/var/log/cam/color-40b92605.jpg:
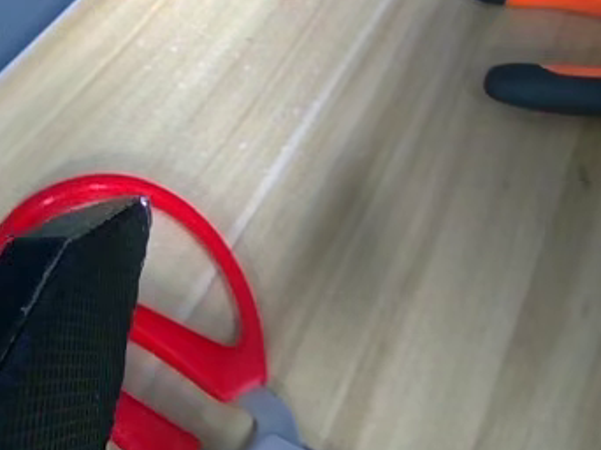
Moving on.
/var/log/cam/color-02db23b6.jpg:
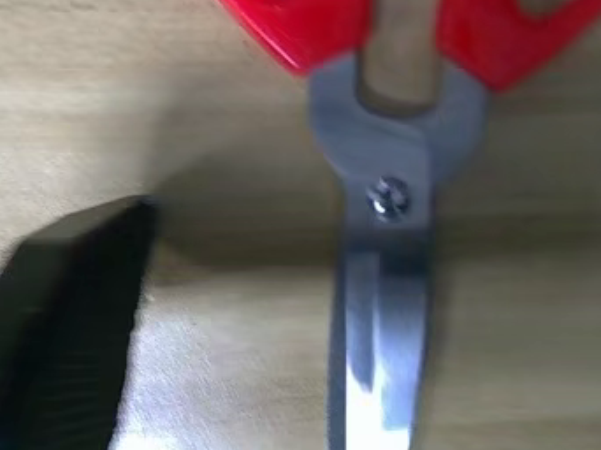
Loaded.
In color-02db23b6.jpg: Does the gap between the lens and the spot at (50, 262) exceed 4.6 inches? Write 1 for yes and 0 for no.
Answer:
0
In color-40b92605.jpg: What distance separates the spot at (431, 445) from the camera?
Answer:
6.6 inches
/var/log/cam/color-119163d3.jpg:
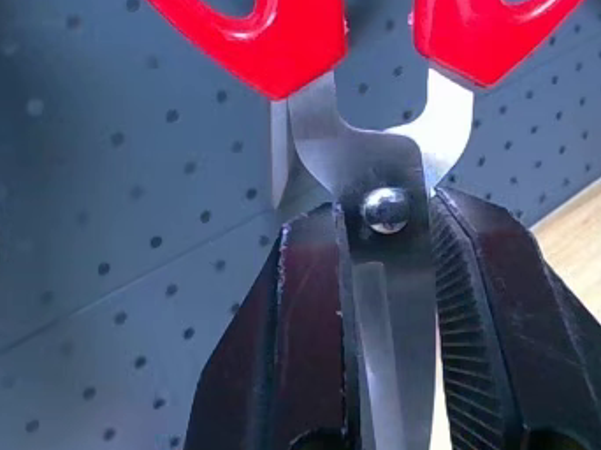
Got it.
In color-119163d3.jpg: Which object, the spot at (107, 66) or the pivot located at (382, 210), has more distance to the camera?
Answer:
The spot at (107, 66)
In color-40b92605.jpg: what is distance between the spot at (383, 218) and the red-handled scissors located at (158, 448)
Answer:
3.3 inches
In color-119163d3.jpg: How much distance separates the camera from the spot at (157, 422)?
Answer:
13.0 inches
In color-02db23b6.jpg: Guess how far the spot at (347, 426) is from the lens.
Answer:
4.2 inches
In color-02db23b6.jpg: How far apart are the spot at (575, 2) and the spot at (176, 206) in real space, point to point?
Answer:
2.6 inches
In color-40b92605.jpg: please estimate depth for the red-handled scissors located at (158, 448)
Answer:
6.4 inches
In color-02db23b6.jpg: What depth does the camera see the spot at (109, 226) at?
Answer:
3.3 inches
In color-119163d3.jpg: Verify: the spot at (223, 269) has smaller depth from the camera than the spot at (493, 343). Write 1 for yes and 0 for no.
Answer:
0
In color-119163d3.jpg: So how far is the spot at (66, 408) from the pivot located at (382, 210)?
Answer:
9.8 inches
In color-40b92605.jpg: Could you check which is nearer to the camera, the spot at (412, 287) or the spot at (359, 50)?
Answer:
The spot at (412, 287)
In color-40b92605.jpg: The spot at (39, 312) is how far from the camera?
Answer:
2.8 inches
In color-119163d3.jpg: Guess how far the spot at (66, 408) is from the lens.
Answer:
12.1 inches
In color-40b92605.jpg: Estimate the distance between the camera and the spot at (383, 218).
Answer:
7.8 inches
